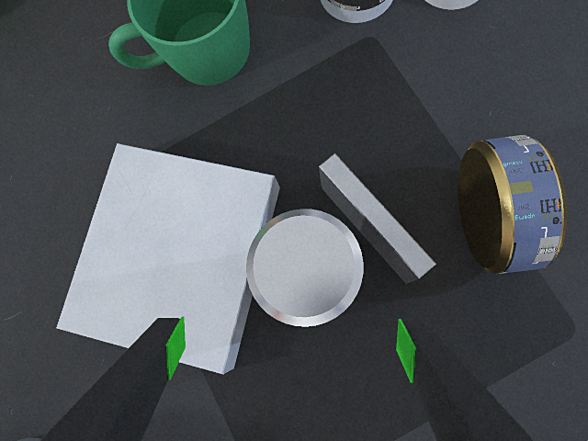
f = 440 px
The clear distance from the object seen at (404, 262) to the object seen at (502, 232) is 1.3 inches.
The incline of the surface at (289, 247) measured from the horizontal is 0 deg.
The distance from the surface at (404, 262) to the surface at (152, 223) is 6.9 inches.
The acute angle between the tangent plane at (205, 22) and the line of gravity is 90 deg.
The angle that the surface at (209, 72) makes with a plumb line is 8 deg.
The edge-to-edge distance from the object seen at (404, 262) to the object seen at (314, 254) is 0.9 inches.
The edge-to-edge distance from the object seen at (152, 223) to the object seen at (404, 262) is 1.3 inches.
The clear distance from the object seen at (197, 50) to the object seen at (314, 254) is 5.9 inches.
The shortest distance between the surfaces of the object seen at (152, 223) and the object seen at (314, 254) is 0.7 inches.
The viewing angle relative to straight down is 13 deg.
